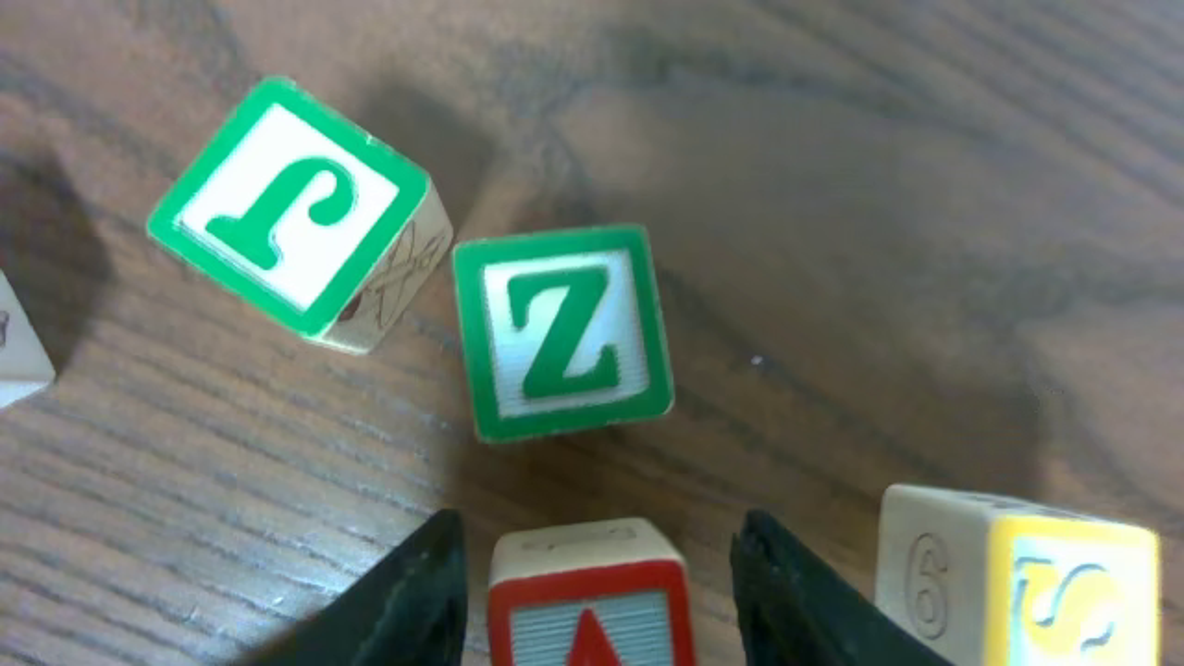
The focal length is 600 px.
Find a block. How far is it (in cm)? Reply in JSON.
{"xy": [302, 215], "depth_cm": 8.6}
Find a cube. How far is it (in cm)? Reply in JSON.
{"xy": [557, 289], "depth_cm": 9.0}
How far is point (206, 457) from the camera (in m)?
0.11
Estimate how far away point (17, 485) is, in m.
0.11
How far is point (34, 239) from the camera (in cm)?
11.1
